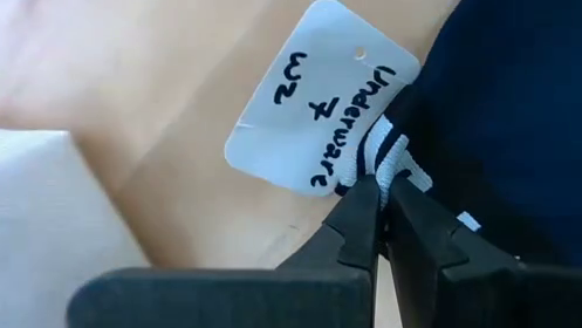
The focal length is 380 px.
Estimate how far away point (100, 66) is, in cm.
11.2
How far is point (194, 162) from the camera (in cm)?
11.4
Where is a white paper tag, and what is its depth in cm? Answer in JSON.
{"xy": [321, 97], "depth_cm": 10.9}
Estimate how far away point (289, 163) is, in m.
0.113
